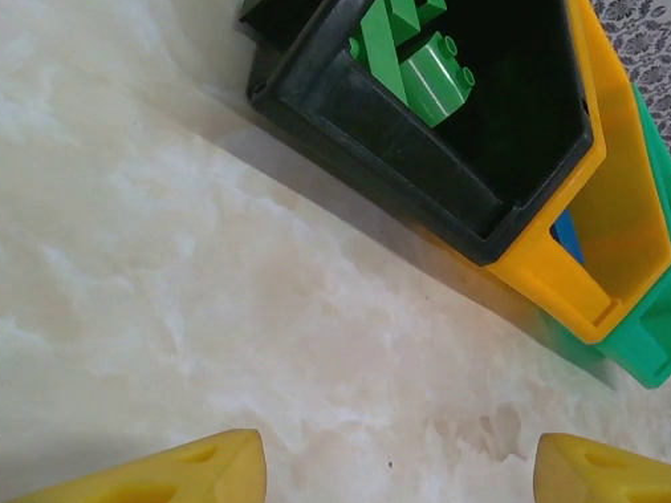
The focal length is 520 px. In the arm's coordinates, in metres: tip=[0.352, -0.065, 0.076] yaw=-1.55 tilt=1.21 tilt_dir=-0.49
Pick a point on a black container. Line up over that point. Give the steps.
Black container: at (379, 130)
Spot straight below the gripper: (198, 480)
Error right in the picture ≈ 0.016 m
Error up in the picture ≈ 0.102 m
Picture right, in the arm's axes = (cos(yaw), sin(yaw)) = (cos(-1.55), sin(-1.55)) = (0.021, -1.000)
Picture up, in the arm's axes = (-sin(yaw), cos(yaw)) = (1.000, 0.021)
Move = error right · picture right + error up · picture up = 0.016 · (0.021, -1.000) + 0.102 · (1.000, 0.021) = (0.102, -0.014) m
New position = tip + move = (0.352, -0.065) + (0.102, -0.014) = (0.454, -0.079) m
Length of the move = √(0.102² + (-0.014)²) = 0.103 m
Lined up already (within 0.02 m)? 0.103 ≥ 0.02, so no
